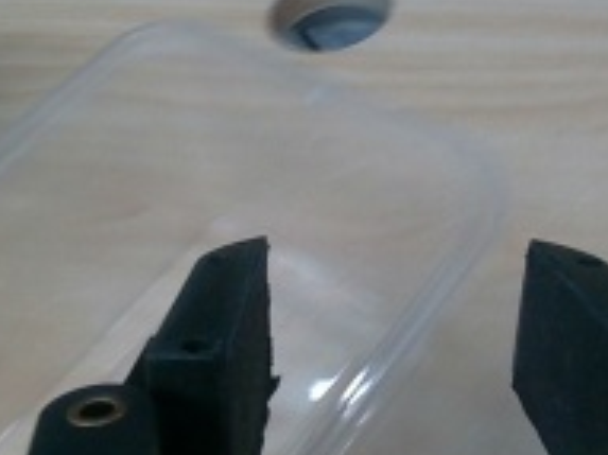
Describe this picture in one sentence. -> Two dark gripper fingers are held over a clear container or lid lying on a pale wood-grain surface, with a round object partly visible at the top edge.
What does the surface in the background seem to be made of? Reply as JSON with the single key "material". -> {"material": "wood or wood-look laminate"}
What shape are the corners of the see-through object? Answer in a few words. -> Smoothly rounded
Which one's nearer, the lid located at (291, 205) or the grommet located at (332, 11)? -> The lid.
